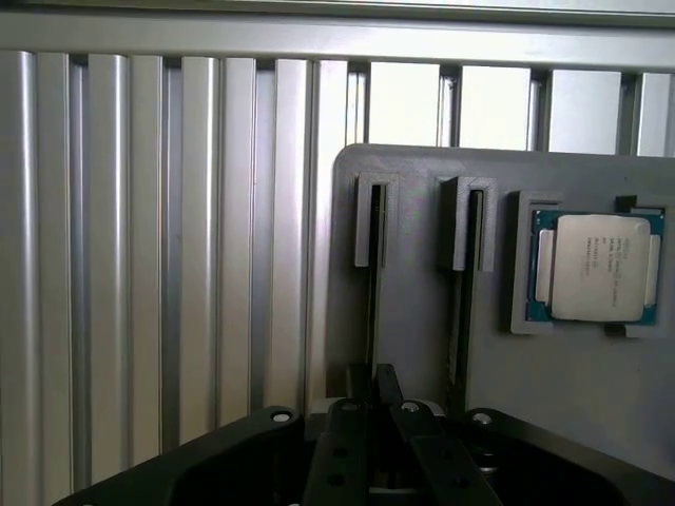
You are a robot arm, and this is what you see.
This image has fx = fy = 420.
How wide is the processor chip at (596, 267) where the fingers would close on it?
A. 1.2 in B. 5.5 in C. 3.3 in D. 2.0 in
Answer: D. 2.0 in
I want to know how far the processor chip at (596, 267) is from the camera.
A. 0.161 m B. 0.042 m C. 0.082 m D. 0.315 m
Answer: A. 0.161 m
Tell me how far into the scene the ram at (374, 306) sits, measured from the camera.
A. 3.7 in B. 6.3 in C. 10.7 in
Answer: B. 6.3 in
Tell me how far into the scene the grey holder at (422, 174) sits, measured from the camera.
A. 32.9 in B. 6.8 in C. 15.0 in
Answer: B. 6.8 in
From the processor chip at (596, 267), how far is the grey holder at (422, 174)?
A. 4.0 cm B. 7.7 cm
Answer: B. 7.7 cm
